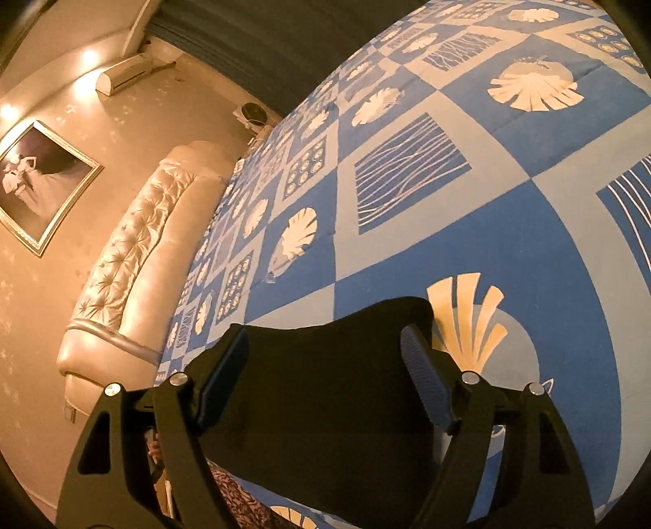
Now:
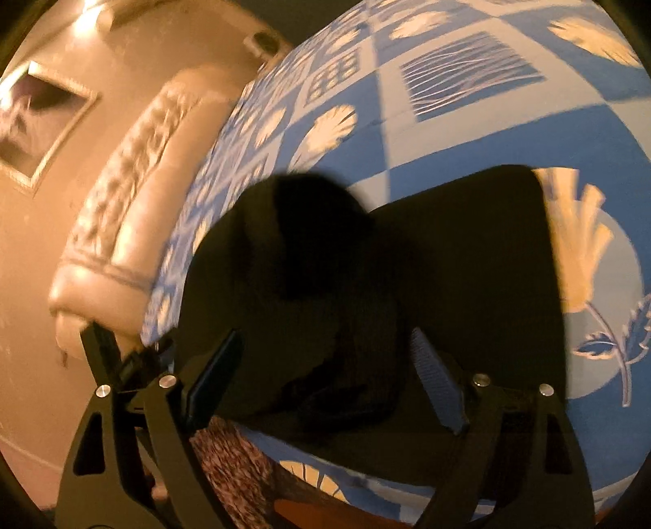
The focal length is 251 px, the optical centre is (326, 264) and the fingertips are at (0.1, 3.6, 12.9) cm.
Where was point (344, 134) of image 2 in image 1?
[307, 242]
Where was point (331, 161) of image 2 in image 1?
[297, 268]
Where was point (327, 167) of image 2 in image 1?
[294, 274]
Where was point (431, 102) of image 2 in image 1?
[372, 211]
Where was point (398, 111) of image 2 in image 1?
[347, 221]
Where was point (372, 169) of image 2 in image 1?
[324, 281]
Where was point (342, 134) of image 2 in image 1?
[306, 242]
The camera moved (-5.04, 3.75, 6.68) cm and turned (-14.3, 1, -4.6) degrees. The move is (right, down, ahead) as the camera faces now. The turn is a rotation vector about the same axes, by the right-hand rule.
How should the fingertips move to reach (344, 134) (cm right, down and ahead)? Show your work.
Same point in image 1: (307, 242)
Lens distortion: too large to triangulate
Estimated depth ~ 29.2 cm
Right of the camera ~ 2.3 cm
Down from the camera ~ -16.7 cm
Offset = (right, down, depth) - fingertips = (2.3, -16.7, 29.2) - (0.1, 3.6, 12.9) = (2.2, -20.3, 16.3) cm
Would closing now pinch that exact spot? no
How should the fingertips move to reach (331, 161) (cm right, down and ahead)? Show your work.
Same point in image 1: (297, 268)
Lens distortion: too large to triangulate
Estimated depth ~ 28.7 cm
Right of the camera ~ 0.7 cm
Down from the camera ~ -12.5 cm
Offset = (right, down, depth) - fingertips = (0.7, -12.5, 28.7) - (0.1, 3.6, 12.9) = (0.6, -16.1, 15.8) cm
Would closing now pinch that exact spot? no
